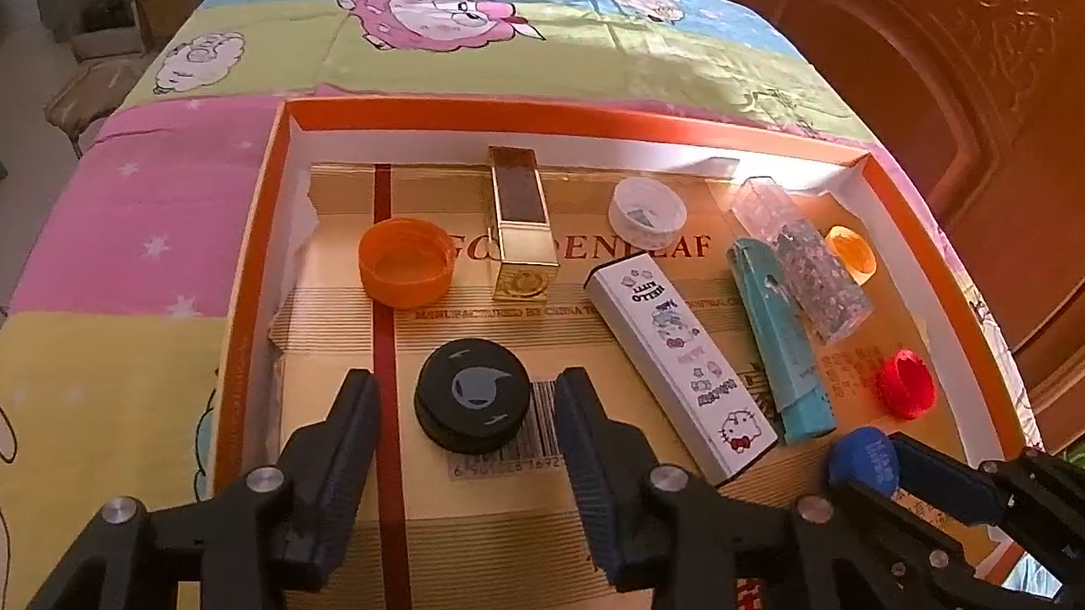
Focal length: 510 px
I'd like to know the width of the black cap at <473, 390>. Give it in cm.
2.8 centimeters
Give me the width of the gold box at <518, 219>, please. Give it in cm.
1.9 centimeters
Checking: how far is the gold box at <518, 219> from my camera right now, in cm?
16.1 centimeters
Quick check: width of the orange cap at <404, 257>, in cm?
3.0 centimeters
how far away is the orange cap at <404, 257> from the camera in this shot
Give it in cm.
15.8 centimeters
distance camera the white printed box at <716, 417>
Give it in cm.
12.5 centimeters
